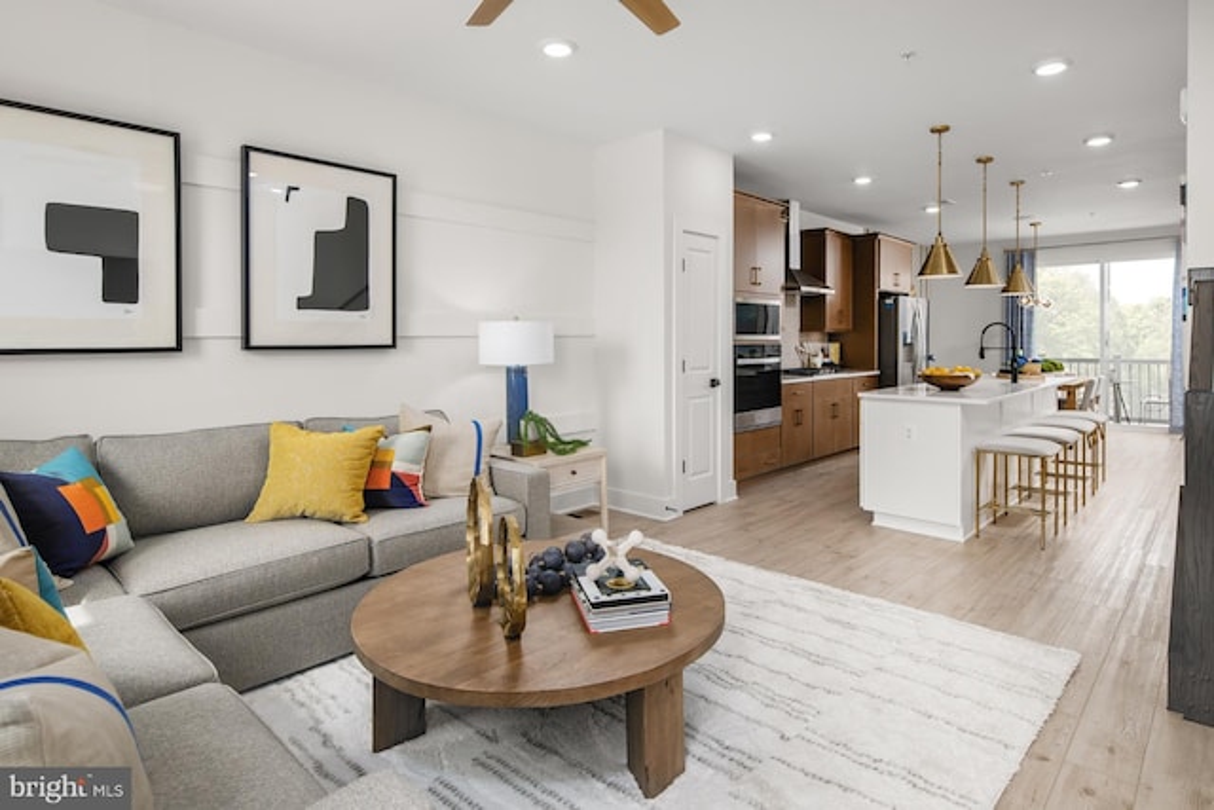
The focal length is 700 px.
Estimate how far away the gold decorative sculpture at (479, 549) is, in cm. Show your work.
Endpoints: (478, 475), (482, 607)
Physical size ≈ 38.1 cm
Size in the image = √((482 - 478)² + (607 - 475)²) = 132 px
Distance = focal length · physical size / size in the image = 700 · 38.1 / 132 = 202.0 cm
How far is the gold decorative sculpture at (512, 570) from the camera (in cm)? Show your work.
Endpoints: (507, 515), (515, 639)
Physical size ≈ 32.4 cm
Size in the image = √((515 - 507)² + (639 - 515)²) = 124 px
Distance = focal length · physical size / size in the image = 700 · 32.4 / 124 = 182.9 cm
